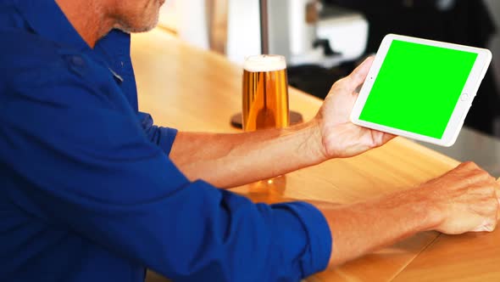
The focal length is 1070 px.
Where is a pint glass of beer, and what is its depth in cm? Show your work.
Location: (265, 93)
Endpoints: (264, 127), (265, 55)
Apparent size = sqrt((265 - 264)^2 + (127 - 55)^2) = 72 px
Actual size ≈ 11.8 cm
Depth = focal length * actual size / apparent size = 1070 * 11.8 / 72 = 175.4 cm
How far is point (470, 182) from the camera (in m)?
1.550
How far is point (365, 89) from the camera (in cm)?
163.2
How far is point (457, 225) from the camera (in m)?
1.493
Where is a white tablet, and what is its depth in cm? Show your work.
Location: (420, 88)
Endpoints: (351, 114), (488, 64)
Apparent size = sqrt((488 - 351)^2 + (114 - 64)^2) = 146 px
Actual size ≈ 21.5 cm
Depth = focal length * actual size / apparent size = 1070 * 21.5 / 146 = 157.6 cm
